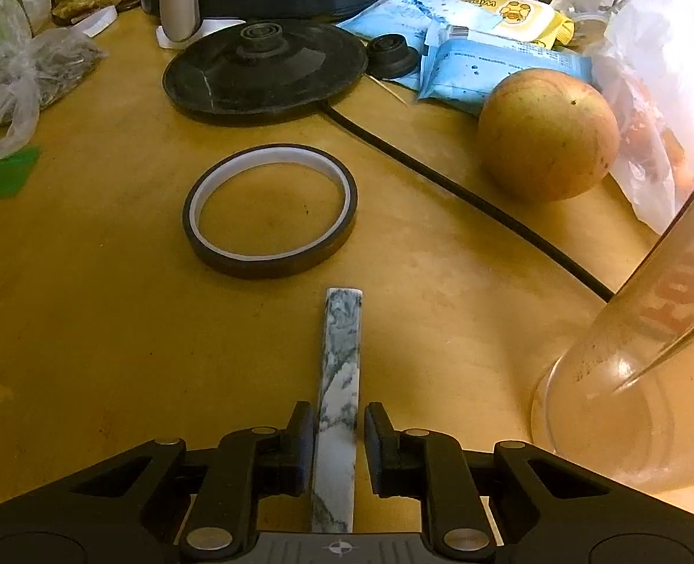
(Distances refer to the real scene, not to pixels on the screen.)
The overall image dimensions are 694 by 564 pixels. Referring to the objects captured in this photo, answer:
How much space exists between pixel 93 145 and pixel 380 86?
209 millimetres

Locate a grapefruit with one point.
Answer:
(548, 134)

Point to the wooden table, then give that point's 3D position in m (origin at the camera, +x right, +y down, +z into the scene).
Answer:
(81, 311), at (-0.134, 0.013, 0.192)

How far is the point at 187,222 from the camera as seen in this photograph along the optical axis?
0.211 metres

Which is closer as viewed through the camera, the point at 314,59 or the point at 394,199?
the point at 394,199

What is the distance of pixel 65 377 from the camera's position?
0.173 metres

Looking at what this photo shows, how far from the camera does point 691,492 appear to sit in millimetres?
146

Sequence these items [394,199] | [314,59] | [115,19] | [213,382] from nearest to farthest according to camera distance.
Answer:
[213,382]
[394,199]
[314,59]
[115,19]

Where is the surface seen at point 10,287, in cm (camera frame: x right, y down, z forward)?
(-19.4, 0.0, 19.9)

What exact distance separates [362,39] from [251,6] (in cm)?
10.6

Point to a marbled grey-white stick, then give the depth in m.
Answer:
(339,369), 0.153 m

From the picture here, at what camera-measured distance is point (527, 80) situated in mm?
199

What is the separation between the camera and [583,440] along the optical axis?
133 millimetres

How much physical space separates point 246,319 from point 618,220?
223mm

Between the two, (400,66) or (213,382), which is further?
(400,66)

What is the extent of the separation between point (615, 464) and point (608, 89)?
240mm

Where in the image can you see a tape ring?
(269, 208)

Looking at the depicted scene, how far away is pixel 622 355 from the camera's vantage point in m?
0.111

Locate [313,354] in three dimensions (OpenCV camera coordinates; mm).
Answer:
(-14, 31, 184)

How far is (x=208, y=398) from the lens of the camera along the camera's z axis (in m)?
0.172

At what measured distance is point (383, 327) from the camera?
0.192 metres
